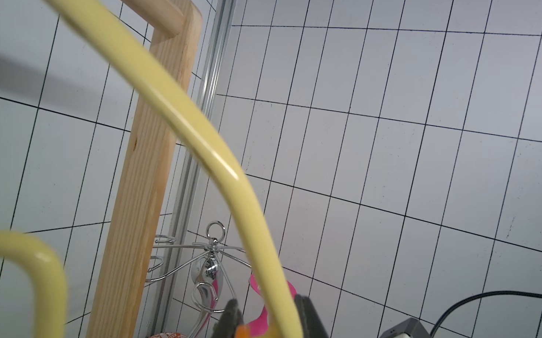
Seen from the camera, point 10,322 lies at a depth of 32cm.
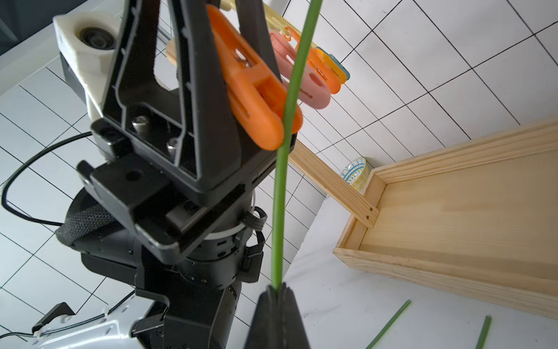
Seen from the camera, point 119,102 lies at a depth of 10cm.
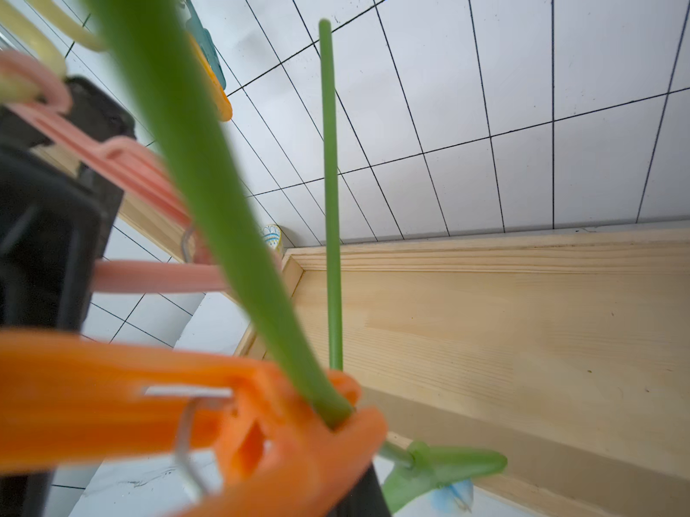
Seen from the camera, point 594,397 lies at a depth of 26cm.
